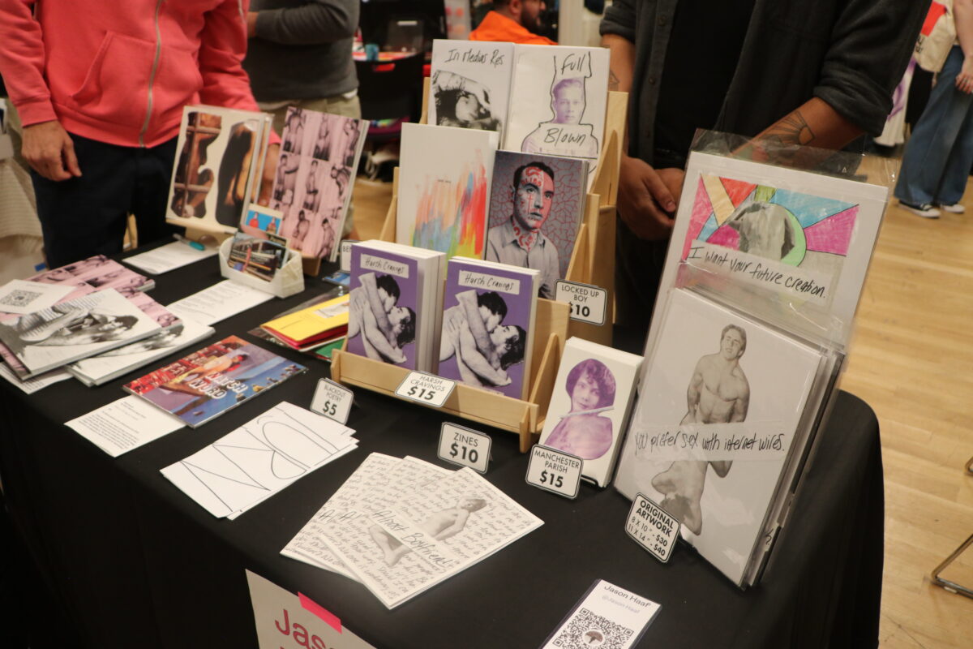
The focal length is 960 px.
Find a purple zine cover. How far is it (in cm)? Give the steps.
Pixel: (486, 327)
Edges: (482, 264), (490, 389)
Size in pixels = √((490 − 482)² + (389 − 264)²) = 125 px
Actual size ≈ 16.8 cm
Distance from the camera = focal length × actual size ÷ size in pixels = 960 × 16.8 ÷ 125 = 129.0 cm
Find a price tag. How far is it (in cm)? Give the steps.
Pixel: (652, 527)
Edges: (632, 500), (671, 555)
Size in pixels = √((671 − 632)² + (555 − 500)²) = 67 px
Actual size ≈ 7.8 cm
Distance from the camera = focal length × actual size ÷ size in pixels = 960 × 7.8 ÷ 67 = 111.8 cm
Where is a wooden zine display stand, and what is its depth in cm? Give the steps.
Pixel: (546, 310)
Edges: (444, 411), (626, 93)
Size in pixels = √((626 − 444)² + (411 − 93)²) = 366 px
Actual size ≈ 50.5 cm
Distance from the camera = focal length × actual size ÷ size in pixels = 960 × 50.5 ÷ 366 = 132.5 cm
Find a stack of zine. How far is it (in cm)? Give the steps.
Pixel: (726, 426)
Edges: (717, 566), (731, 310)
Size in pixels = √((731 − 717)² + (566 − 310)²) = 256 px
Actual size ≈ 29.1 cm
Distance from the camera = focal length × actual size ÷ size in pixels = 960 × 29.1 ÷ 256 = 109.1 cm
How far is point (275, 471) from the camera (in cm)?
124.9
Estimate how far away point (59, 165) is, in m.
1.80
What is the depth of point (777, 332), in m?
1.06
